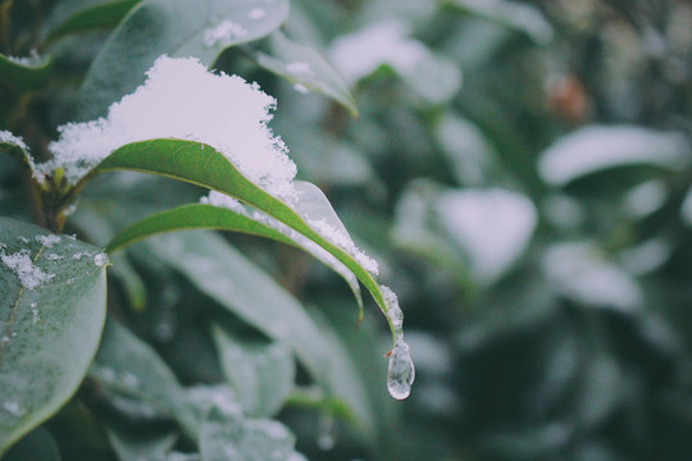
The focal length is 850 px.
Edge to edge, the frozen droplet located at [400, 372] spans 0.5cm.
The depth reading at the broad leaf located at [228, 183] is 15.4cm.
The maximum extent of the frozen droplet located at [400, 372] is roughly 1.1cm.
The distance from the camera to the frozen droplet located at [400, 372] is 15.9cm.
